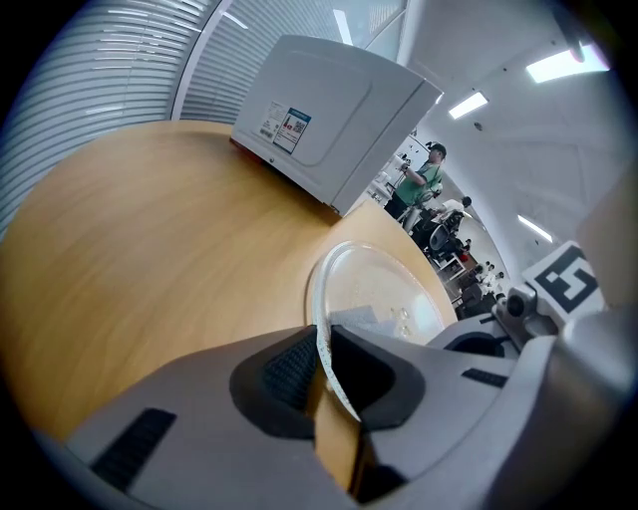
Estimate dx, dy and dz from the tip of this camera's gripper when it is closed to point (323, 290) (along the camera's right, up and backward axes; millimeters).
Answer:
(-5, 17, -40)

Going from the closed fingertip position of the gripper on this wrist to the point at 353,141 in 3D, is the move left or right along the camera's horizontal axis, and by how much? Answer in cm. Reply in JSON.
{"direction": "right", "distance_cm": 3.7}

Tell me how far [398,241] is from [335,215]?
248 mm

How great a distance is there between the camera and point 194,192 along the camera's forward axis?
5.38 inches

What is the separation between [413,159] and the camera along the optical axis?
2028 mm

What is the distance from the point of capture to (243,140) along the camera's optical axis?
0.769ft

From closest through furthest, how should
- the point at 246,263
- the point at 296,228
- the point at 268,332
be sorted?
the point at 268,332 < the point at 246,263 < the point at 296,228

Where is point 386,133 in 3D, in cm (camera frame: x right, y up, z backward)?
(8.6, 15.8, -15.7)

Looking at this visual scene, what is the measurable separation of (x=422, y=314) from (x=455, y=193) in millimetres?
4738

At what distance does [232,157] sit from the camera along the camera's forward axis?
0.773ft

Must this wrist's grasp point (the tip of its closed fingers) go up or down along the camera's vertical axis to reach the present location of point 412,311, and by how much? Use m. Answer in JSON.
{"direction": "down", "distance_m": 0.029}

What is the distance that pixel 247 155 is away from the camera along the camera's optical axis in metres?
0.27

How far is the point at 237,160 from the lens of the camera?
23.7 centimetres

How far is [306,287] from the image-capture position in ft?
0.47

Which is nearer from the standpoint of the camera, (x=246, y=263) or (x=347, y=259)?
(x=246, y=263)

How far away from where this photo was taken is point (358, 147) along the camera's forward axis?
0.18 m

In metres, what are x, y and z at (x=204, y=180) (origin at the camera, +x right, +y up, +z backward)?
(-0.152, 0.097, -0.158)

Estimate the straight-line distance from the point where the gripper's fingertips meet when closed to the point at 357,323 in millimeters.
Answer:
45

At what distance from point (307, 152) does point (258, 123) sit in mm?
120

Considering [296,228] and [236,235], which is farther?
[296,228]

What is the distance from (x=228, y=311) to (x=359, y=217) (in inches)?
13.76

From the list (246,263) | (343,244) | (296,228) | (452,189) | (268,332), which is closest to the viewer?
(268,332)

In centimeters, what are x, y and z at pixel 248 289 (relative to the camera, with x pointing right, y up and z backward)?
(-5.6, -2.8, -11.0)

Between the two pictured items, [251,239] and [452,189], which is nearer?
[251,239]

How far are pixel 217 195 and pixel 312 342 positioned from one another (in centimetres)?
18.7

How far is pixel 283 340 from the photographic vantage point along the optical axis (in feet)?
0.27

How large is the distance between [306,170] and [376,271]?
0.19 metres
